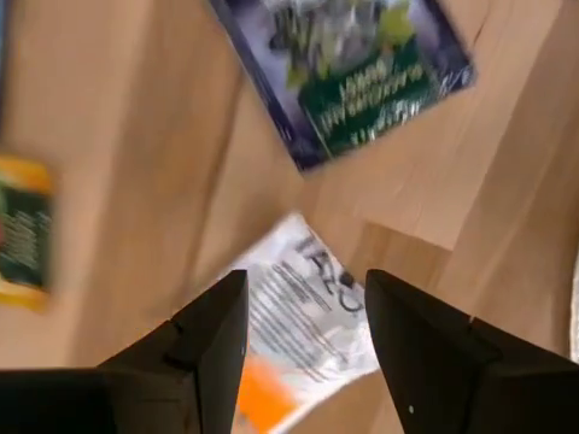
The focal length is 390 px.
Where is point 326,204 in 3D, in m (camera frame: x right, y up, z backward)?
(0.013, 0.005, -0.143)

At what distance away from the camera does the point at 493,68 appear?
129mm

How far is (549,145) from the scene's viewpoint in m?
0.13

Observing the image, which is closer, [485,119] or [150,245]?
[485,119]

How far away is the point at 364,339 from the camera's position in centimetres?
15.0

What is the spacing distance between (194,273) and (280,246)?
0.04 metres

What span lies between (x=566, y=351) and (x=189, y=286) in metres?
0.14

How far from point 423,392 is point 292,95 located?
10.2 cm

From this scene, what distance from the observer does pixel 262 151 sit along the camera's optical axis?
14.3cm

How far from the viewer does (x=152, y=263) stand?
0.511 feet

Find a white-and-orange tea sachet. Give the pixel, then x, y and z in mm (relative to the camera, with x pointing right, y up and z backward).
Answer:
(292, 320), at (1, -41, -156)

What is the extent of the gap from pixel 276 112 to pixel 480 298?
0.10m

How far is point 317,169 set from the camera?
0.14m

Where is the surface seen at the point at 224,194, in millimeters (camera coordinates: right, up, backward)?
(-25, 8, -148)

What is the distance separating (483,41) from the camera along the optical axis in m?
0.13

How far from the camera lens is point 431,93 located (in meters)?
0.13

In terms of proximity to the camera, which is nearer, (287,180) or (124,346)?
(287,180)

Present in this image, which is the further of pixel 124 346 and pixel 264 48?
pixel 124 346
